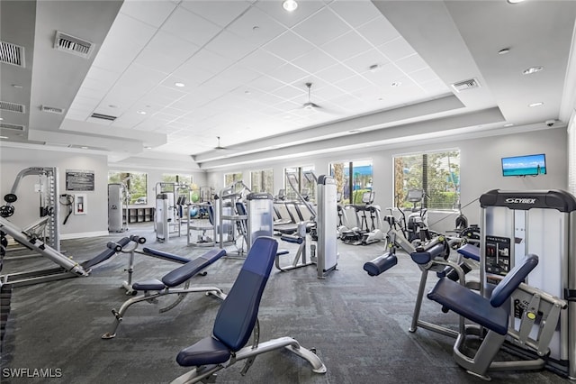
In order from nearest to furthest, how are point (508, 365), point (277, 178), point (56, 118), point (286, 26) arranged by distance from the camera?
point (508, 365) → point (286, 26) → point (56, 118) → point (277, 178)

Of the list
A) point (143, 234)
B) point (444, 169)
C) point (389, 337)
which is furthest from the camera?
point (143, 234)

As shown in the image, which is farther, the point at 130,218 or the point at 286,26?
the point at 130,218

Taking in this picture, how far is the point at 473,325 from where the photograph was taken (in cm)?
264

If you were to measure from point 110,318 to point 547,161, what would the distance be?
805 cm

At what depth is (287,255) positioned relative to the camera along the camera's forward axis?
595 centimetres

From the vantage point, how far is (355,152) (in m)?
8.95

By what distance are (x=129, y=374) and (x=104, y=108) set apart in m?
5.81

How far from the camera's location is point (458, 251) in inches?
123

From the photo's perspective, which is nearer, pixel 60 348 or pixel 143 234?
pixel 60 348

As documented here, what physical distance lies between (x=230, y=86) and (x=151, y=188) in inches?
396

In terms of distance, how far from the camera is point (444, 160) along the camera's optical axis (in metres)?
7.38

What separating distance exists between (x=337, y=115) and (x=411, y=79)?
2.36m

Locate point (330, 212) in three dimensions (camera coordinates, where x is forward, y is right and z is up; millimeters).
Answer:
(4570, 711, -337)

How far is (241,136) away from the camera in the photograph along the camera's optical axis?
9.12 meters

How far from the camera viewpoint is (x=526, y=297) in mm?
2098

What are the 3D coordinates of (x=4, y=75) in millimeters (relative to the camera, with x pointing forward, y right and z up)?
(3293, -3393, 1397)

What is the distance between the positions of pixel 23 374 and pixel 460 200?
810 cm

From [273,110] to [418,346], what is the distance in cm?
529

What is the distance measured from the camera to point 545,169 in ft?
18.6

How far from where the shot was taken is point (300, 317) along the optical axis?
2939 millimetres

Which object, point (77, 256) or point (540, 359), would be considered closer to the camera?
point (540, 359)

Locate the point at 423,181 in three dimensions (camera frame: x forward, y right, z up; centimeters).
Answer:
(779, 384, 29)
